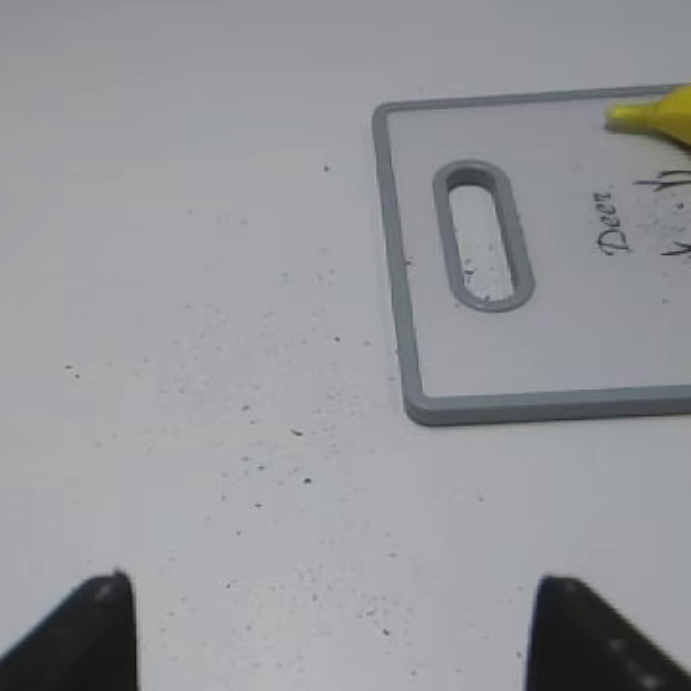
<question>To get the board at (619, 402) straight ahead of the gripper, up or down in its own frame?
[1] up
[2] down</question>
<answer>[2] down</answer>
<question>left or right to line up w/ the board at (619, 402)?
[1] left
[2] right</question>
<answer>[2] right</answer>
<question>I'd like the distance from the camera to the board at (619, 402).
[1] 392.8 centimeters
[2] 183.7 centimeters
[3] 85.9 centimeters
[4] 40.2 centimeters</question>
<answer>[4] 40.2 centimeters</answer>
